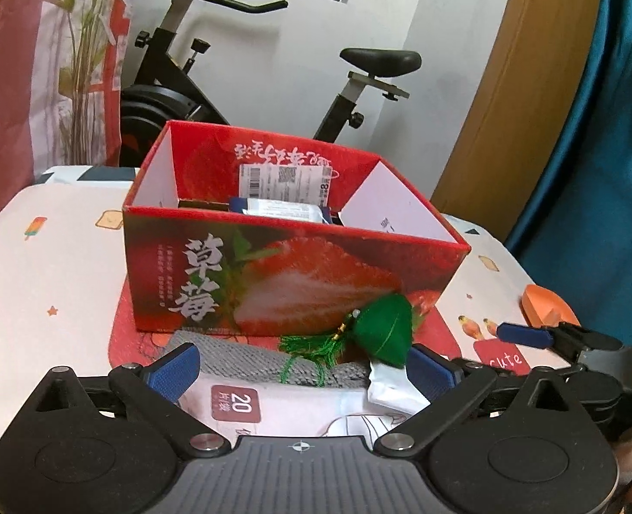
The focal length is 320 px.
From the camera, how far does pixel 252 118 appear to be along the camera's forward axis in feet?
3.742

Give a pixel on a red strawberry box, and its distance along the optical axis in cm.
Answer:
(290,276), 25.7 cm

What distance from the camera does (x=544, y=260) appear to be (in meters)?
0.592

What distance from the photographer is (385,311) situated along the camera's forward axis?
0.890 ft

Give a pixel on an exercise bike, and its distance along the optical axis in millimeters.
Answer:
(383,62), 796 millimeters

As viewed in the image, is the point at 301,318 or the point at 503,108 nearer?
the point at 301,318

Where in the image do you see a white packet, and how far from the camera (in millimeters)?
(290, 403), 196 millimeters

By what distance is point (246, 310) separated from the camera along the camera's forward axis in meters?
0.270

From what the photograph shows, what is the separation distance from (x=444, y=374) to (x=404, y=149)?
1.066 metres

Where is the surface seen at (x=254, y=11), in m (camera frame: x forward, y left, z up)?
(0.844, 0.197, 0.832)

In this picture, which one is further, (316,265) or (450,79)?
(450,79)

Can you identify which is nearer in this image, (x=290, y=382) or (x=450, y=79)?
(x=290, y=382)

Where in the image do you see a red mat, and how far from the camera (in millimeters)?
(442,337), 373 millimeters

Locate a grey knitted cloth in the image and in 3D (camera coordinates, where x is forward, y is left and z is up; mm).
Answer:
(247,361), at (245, 54, -83)

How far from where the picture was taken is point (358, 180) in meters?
0.473

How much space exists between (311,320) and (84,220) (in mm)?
328

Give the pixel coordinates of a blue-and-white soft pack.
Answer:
(282, 210)

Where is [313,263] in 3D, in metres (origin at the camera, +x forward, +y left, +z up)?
(0.253, 0.002, -0.005)

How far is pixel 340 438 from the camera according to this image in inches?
2.36

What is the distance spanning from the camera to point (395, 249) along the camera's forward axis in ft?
0.874

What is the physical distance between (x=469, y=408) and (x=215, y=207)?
1.393 feet

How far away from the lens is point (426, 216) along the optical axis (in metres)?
0.356

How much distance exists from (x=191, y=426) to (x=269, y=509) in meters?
0.030
